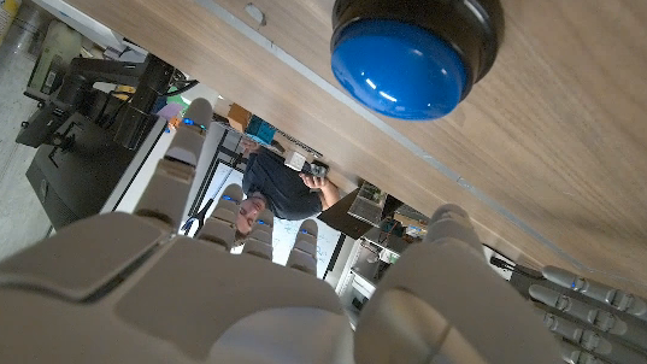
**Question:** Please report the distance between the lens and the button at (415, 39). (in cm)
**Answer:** ~11.6 centimetres.

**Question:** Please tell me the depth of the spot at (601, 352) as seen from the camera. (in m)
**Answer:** ~0.269 metres.

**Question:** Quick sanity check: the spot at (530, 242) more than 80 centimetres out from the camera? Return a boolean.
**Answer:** False

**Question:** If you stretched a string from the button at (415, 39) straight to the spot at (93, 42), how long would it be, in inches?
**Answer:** ~43.2 inches.

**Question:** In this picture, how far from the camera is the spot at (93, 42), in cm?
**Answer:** ~81.4 centimetres.

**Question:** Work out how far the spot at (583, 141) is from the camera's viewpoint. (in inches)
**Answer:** ~7.1 inches.

